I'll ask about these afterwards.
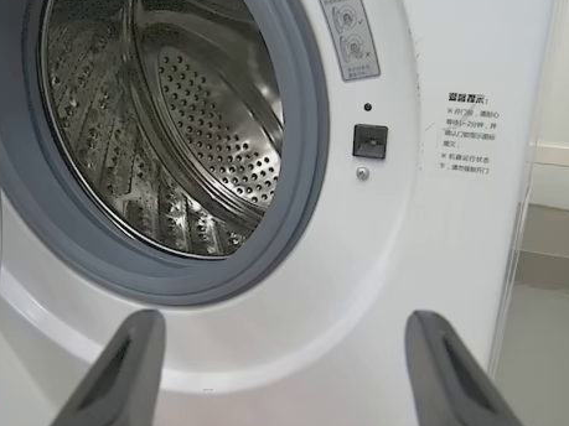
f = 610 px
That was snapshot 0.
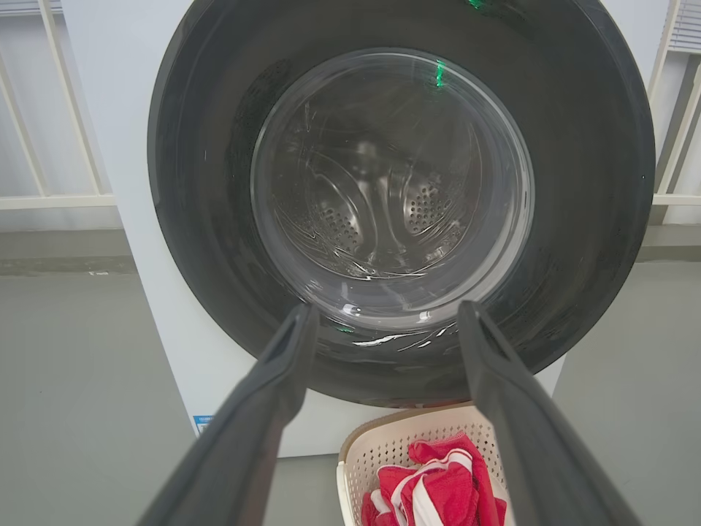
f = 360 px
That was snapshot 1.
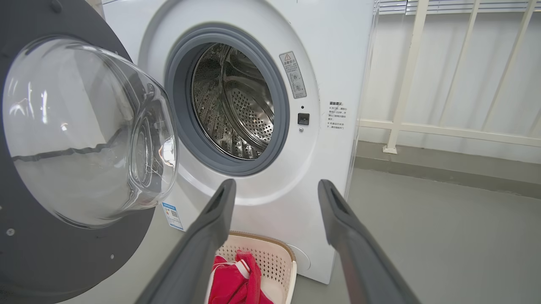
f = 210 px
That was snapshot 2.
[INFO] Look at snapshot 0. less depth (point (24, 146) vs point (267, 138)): Point (24, 146)
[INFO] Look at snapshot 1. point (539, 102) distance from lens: 35 centimetres
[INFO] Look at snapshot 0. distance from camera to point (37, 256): 57 centimetres
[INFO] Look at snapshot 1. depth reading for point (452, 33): 33 centimetres
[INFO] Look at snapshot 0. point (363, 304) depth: 43 centimetres
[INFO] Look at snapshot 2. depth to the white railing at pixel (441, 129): 106 centimetres
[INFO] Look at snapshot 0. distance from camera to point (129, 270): 55 centimetres
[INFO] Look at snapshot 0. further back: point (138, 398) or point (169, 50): Point (169, 50)
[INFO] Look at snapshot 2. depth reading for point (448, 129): 104 centimetres
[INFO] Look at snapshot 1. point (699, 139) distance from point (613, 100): 130 centimetres
